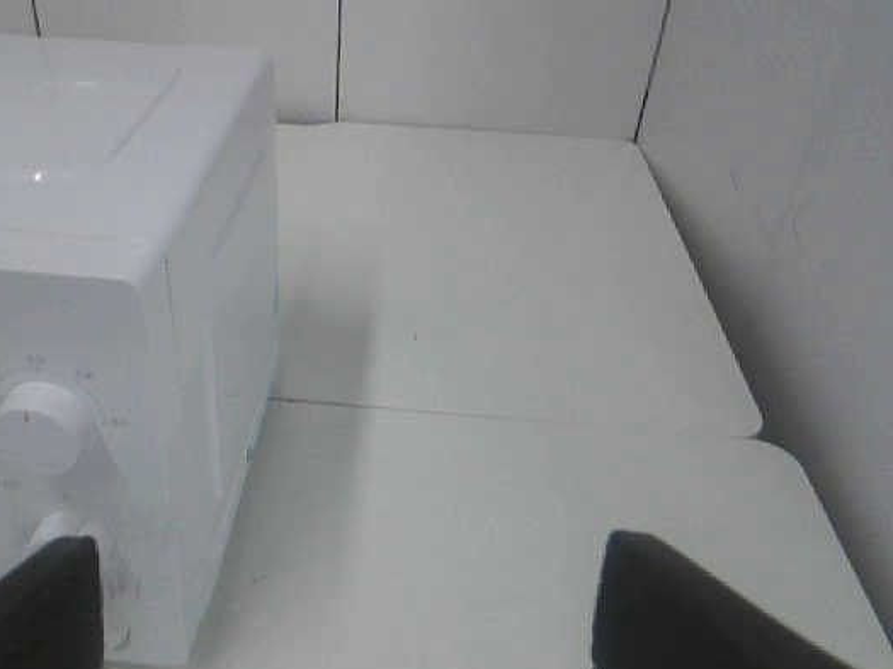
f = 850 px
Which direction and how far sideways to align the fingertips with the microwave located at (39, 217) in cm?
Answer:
12.0 centimetres left.
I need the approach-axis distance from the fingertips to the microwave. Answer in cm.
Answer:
Approx. 25.0 centimetres.
